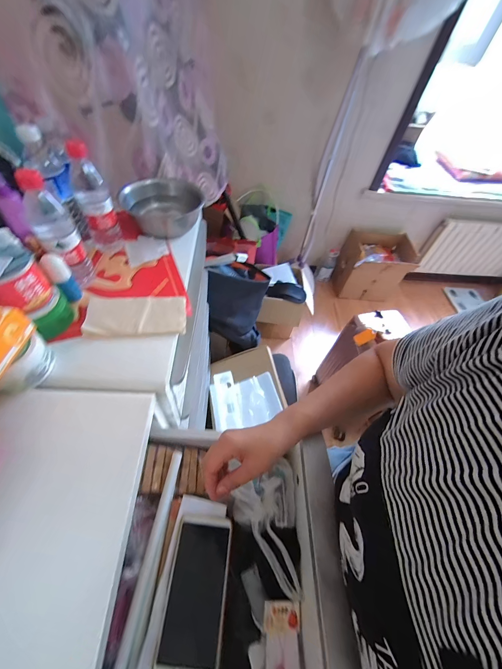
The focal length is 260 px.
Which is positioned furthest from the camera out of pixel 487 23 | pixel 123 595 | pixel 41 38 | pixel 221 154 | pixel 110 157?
pixel 487 23

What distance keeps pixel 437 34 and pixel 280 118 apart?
658 millimetres

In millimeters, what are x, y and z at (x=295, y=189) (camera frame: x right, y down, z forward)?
(279, -931, 1723)

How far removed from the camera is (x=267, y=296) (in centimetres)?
144.4

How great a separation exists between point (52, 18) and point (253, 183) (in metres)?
1.428

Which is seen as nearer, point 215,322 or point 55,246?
point 55,246

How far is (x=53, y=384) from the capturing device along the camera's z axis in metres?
0.387

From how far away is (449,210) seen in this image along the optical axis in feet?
5.751

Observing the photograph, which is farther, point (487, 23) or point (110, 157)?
point (487, 23)

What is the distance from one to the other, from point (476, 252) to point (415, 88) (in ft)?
3.930

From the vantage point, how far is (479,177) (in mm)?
1750

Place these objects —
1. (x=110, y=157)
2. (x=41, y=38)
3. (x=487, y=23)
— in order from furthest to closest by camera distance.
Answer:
(x=487, y=23)
(x=110, y=157)
(x=41, y=38)

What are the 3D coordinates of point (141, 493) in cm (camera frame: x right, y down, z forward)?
(-17.5, 25.3, 38.6)

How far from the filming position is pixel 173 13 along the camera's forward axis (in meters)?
0.660

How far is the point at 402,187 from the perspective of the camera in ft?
5.566

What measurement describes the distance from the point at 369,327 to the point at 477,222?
137.8 cm

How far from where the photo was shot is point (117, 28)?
0.462 metres

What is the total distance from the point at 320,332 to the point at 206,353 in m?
1.023

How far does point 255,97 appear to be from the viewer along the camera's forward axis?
1373 millimetres

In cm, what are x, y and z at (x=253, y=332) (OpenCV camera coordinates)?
(0.2, -0.5, 128.7)

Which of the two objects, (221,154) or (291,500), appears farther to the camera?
(221,154)

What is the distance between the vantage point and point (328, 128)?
1.394 meters

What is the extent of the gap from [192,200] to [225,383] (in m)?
0.737
